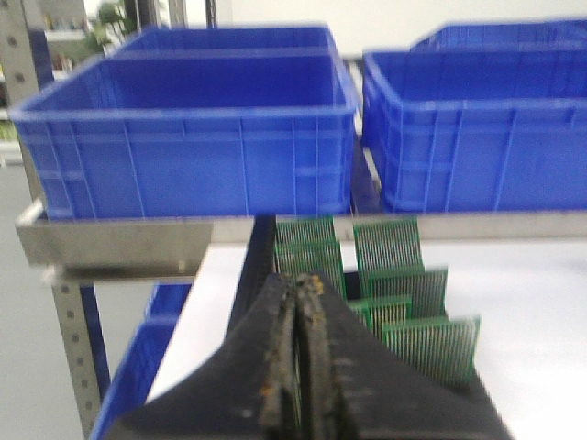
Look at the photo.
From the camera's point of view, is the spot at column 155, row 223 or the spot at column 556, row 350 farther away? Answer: The spot at column 155, row 223
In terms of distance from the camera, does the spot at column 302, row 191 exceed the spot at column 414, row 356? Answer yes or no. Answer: Yes
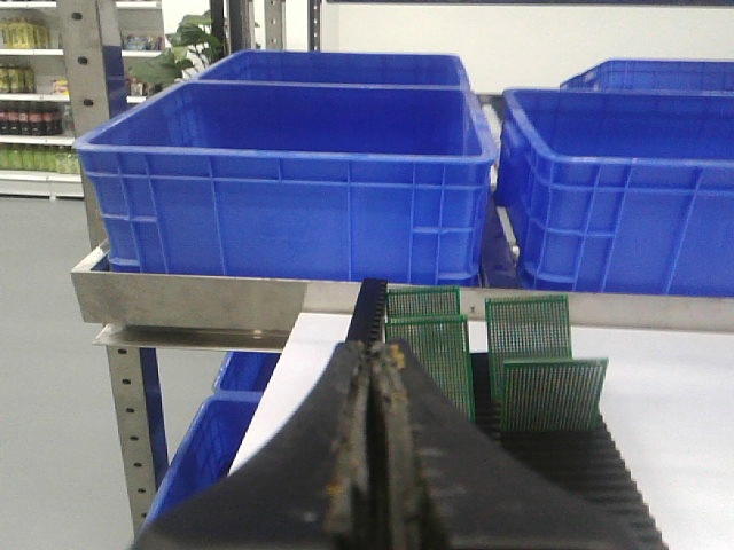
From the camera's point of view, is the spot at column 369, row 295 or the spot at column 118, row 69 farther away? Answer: The spot at column 118, row 69
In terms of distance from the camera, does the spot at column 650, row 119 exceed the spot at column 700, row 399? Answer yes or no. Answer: Yes
